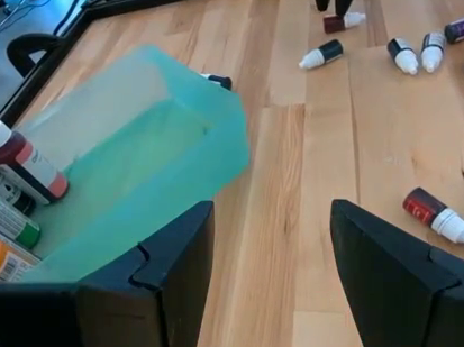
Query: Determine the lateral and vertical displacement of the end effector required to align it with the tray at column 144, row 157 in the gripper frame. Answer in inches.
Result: 4.4 inches left, 3.0 inches down
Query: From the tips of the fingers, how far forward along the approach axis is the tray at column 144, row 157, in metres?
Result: 0.259 metres
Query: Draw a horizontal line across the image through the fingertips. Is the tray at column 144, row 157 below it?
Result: no
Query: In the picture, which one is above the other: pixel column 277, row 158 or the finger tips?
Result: pixel column 277, row 158
